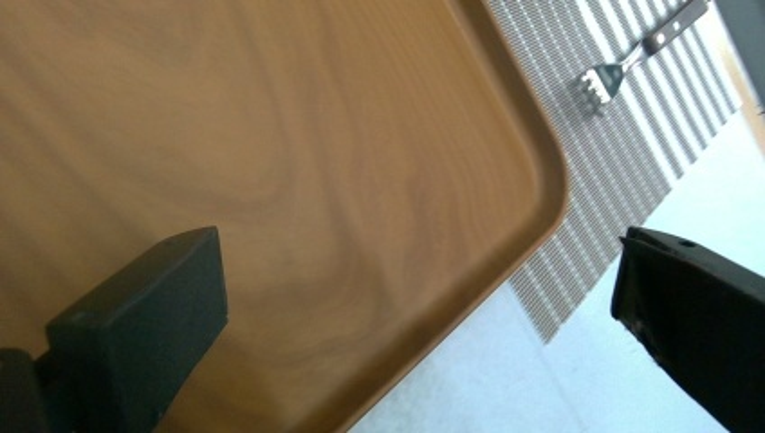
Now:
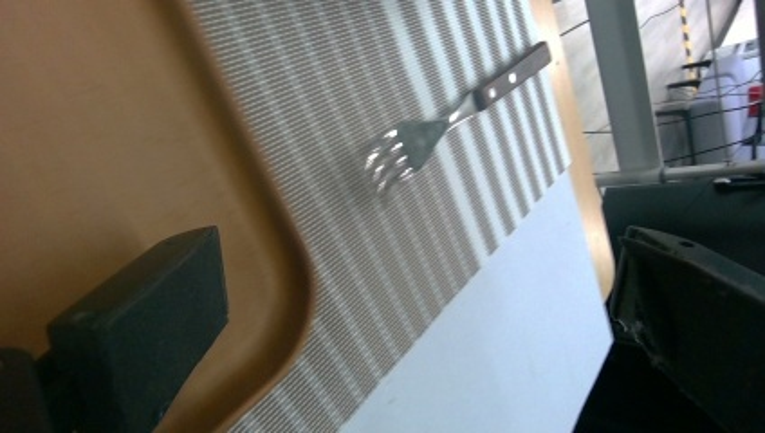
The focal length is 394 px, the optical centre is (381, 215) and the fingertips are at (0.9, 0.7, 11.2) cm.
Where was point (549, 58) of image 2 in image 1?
[705, 8]
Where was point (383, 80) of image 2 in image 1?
[574, 36]
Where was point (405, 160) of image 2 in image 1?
[598, 95]
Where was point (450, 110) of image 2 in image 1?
[625, 58]
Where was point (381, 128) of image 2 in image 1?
[579, 71]
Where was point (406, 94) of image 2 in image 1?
[591, 46]
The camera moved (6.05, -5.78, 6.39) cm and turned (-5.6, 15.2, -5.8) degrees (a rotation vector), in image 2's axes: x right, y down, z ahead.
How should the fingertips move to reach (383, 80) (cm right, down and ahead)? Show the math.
Same point in image 1: (574, 36)
Lens distortion: small
Without the rotation = (574, 36) rotated by (5.6, -15.2, 5.8) degrees = (480, 22)
Parallax in x = 480 − 383 = 97 px
Pixels from centre = 480 − 381 = 99 px
Depth = (focal length × move right − pixels from centre × move ahead) ÷ parallax = (394 × 6.05 − 99 × 6.39) ÷ 97 = (2383.7 − 632.61) ÷ 97 = 1751.09 ÷ 97 = 18.1 cm
Right of the camera = (x − centre x) × depth ÷ focal length = (383 − 381) × 18.1 ÷ 394 = 0.1 cm
Down from the camera = (y − centre y) × depth ÷ focal length = (80 − 215) × 18.1 ÷ 394 = -6.2 cm
Offset = (right, down, depth) − fingertips = (0.1, -6.2, 18.1) − (0.9, 0.7, 11.2) = (-0.8, -6.9, 6.9) cm
Between the fingers? no
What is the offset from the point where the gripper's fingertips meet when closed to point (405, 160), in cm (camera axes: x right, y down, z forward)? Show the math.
Same point in image 1: (598, 95)
Lens distortion: small
Without the rotation = (598, 95) rotated by (5.6, -15.2, 5.8) degrees = (493, 83)
Parallax in x = 493 − 405 = 88 px
Pixels from centre = 493 − 381 = 112 px
Depth = (focal length × move right − pixels from centre × move ahead) ÷ parallax = (394 × 6.05 − 112 × 6.39) ÷ 88 = (2383.7 − 715.68) ÷ 88 = 1668.02 ÷ 88 = 19.0 cm
Right of the camera = (x − centre x) × depth ÷ focal length = (405 − 381) × 19.0 ÷ 394 = 1.2 cm
Down from the camera = (y − centre y) × depth ÷ focal length = (160 − 215) × 19.0 ÷ 394 = -2.7 cm
Offset = (right, down, depth) − fingertips = (1.2, -2.7, 19.0) − (0.9, 0.7, 11.2) = (0.3, -3.4, 7.8) cm
Between the fingers? no
